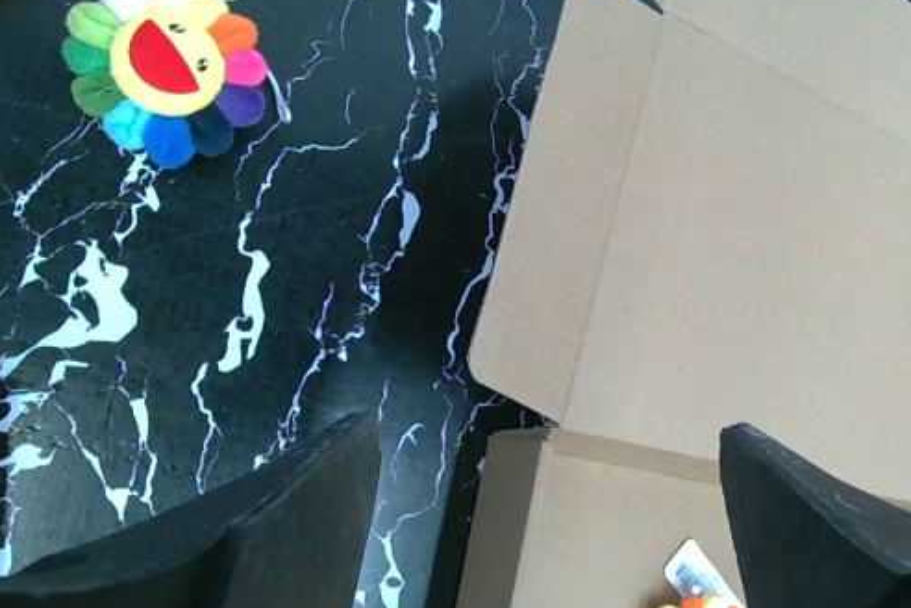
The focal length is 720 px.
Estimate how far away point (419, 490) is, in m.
0.330
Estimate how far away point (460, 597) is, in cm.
33.1
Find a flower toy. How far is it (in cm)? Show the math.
Pixel: (165, 63)
Edge pixels: (77, 103), (255, 35)
Size in pixels = √((255 − 77)² + (103 − 35)²) = 191 px
Physical size ≈ 7.1 cm
Distance from the camera = focal length × physical size / size in pixels = 720 × 7.1 / 191 = 26.8 cm
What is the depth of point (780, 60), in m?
0.331
